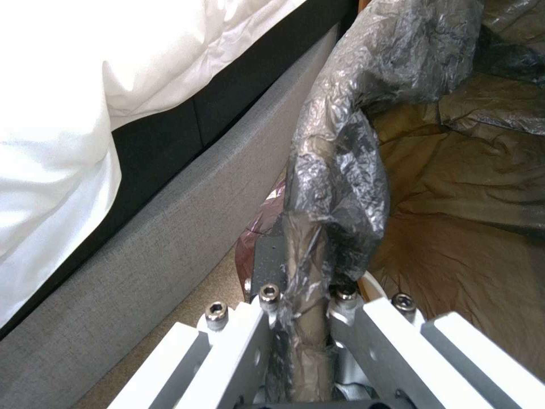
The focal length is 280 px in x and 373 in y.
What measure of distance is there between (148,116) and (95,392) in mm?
377

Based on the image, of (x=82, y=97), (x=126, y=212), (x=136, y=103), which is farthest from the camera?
(x=126, y=212)

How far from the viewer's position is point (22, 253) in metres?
0.267

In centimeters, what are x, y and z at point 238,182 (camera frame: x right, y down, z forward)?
(-8.2, -4.3, 67.0)

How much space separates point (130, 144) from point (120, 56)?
119mm

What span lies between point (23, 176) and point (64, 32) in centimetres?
10.7

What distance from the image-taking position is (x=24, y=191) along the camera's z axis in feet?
0.807

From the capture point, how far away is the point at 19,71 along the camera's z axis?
23.2 cm

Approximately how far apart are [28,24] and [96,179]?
4.53 inches

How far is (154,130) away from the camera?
1.373 ft

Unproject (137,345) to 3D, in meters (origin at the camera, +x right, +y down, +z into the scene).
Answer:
(-0.264, 0.205, 0.538)

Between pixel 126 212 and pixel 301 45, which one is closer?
pixel 126 212

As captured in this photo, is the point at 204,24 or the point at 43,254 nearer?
the point at 43,254

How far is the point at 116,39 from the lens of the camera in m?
0.292

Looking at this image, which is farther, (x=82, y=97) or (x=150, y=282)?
(x=150, y=282)

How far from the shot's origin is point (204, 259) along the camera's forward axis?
0.643m

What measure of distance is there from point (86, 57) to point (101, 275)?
0.254 m

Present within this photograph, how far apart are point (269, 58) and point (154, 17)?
346 mm

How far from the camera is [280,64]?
673 mm

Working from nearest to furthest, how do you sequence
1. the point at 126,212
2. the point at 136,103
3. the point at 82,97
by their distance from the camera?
the point at 82,97
the point at 136,103
the point at 126,212

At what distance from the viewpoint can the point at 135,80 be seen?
0.312m

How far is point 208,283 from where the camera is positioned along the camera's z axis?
0.664 m

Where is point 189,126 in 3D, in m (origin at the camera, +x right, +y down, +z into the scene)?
(-0.144, -0.103, 0.482)
